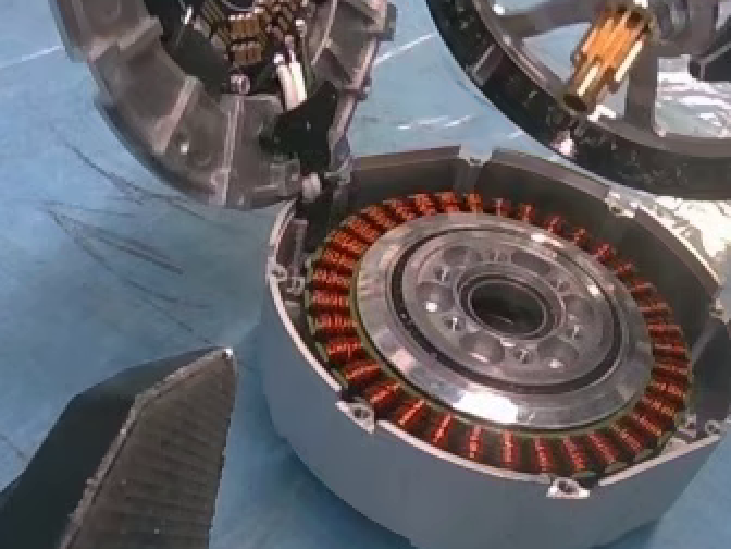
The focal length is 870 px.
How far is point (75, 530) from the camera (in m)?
0.06
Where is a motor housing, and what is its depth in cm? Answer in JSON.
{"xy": [455, 495], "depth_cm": 12.8}
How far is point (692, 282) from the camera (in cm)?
17.5
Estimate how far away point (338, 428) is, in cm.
13.2
